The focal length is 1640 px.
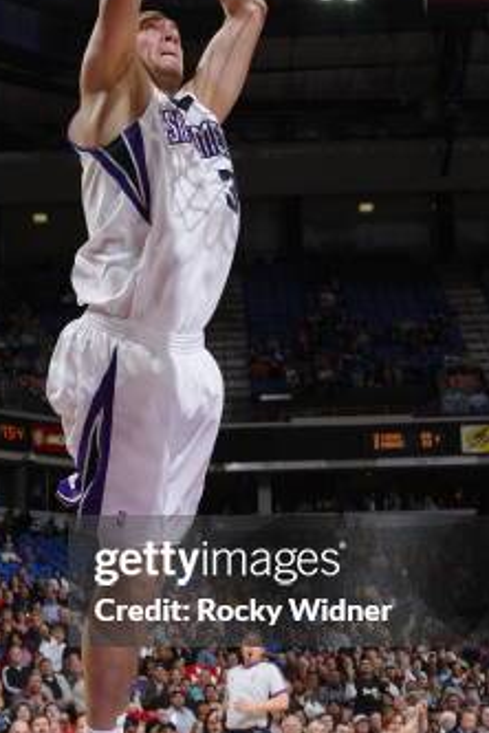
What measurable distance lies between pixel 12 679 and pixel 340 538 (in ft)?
21.0

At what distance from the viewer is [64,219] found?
116 feet

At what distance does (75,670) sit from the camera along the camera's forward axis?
16.4 m

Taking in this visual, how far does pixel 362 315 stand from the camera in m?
34.0

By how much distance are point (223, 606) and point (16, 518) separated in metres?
25.1

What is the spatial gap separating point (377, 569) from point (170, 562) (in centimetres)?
385

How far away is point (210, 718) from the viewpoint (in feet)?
46.0

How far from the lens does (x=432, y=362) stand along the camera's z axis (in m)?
32.6

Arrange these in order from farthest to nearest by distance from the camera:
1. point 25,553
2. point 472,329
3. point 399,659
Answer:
point 472,329 → point 25,553 → point 399,659

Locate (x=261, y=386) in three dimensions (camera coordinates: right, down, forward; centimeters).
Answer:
(32, 38, 3170)

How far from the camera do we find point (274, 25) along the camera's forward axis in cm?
2834

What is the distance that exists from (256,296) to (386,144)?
4.15 m

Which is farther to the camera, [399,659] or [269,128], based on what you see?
[269,128]

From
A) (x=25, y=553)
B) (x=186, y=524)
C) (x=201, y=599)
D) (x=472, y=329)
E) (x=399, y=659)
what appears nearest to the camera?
(x=186, y=524)

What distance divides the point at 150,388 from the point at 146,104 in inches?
21.6

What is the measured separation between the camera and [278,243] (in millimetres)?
36334

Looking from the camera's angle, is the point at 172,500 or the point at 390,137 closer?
the point at 172,500

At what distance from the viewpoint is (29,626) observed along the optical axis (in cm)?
1899

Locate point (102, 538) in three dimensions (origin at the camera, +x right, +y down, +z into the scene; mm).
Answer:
(-268, 324, 3089)

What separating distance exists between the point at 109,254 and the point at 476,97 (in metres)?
31.5

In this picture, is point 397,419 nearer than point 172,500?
No

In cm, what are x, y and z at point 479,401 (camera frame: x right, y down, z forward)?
(442, 66, 3117)

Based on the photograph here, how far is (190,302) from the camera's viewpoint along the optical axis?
10.3 feet
